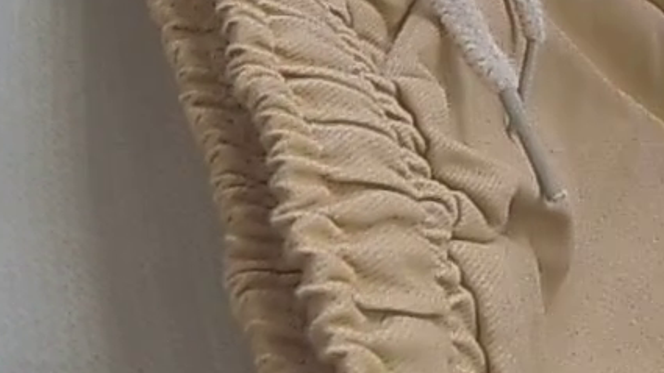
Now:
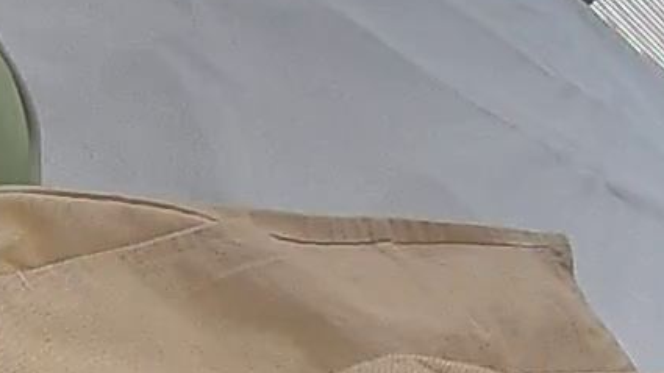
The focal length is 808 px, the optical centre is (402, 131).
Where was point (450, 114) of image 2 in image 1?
out of view
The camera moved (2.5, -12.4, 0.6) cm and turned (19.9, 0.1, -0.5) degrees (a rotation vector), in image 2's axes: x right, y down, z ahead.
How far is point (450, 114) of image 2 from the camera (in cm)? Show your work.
Same point in image 1: out of view, so can't triangulate
Estimated depth ≈ 60.6 cm
